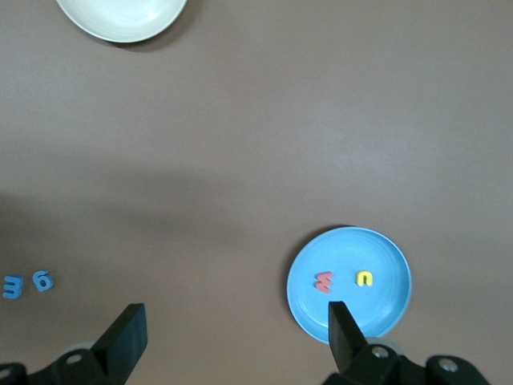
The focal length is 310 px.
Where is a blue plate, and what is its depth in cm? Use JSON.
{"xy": [351, 265], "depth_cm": 50.2}
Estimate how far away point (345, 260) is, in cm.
50.0
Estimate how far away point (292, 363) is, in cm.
52.6
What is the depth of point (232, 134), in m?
0.48
